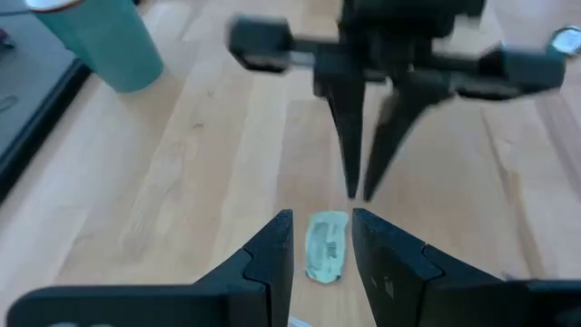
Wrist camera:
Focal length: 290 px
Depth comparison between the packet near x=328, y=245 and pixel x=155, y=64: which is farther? My answer is pixel x=155, y=64.
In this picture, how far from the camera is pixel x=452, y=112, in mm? About 274 millimetres from the camera.
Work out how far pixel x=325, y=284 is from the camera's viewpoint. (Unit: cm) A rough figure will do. It's roughly 21 centimetres from the lens.
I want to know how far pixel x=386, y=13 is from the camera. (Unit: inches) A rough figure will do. That's 6 inches.
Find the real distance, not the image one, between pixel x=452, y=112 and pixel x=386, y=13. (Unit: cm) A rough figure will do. Approximately 16 centimetres.
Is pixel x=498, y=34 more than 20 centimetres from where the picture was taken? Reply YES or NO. YES
